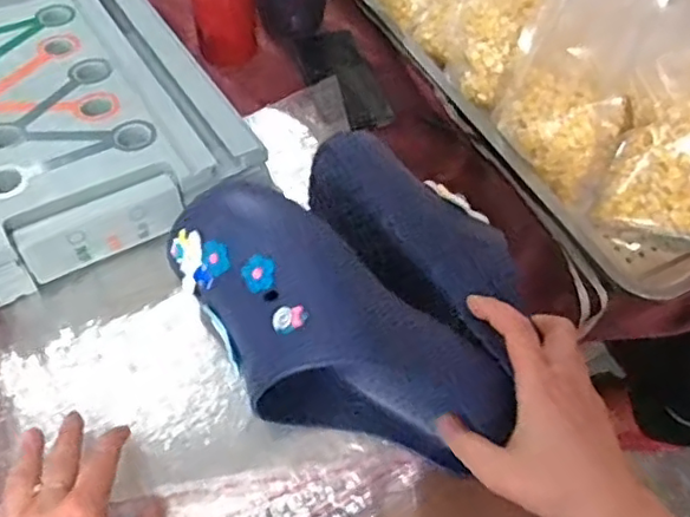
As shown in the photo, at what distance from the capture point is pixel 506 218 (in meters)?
0.635

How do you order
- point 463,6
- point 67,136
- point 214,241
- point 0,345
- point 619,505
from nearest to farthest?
point 619,505
point 214,241
point 0,345
point 67,136
point 463,6

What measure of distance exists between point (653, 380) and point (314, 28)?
81.1cm

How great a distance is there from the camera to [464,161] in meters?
0.684

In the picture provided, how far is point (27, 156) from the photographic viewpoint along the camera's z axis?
0.597m

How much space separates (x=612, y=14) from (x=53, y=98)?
514 millimetres

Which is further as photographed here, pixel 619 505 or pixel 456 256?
pixel 456 256

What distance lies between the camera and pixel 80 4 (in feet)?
2.446

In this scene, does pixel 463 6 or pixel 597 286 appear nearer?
pixel 597 286

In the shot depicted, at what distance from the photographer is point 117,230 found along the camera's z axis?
57.3 centimetres

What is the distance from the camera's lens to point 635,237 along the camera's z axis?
0.626 m

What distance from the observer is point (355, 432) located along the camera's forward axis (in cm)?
49.6

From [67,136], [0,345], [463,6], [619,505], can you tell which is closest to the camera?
[619,505]

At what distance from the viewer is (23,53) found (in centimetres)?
68.9

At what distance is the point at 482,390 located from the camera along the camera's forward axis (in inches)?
16.66

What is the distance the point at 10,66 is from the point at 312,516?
0.514m

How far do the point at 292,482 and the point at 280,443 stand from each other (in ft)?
0.093

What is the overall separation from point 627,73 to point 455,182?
188mm

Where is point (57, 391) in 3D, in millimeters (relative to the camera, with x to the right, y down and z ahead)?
(-215, 99, 519)

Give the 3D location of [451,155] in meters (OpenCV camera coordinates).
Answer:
(0.111, -0.107, 0.695)

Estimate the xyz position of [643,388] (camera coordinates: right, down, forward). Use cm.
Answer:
(53.0, 23.2, 117.0)

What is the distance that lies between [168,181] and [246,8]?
0.886 ft

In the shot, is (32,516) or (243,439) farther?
(243,439)
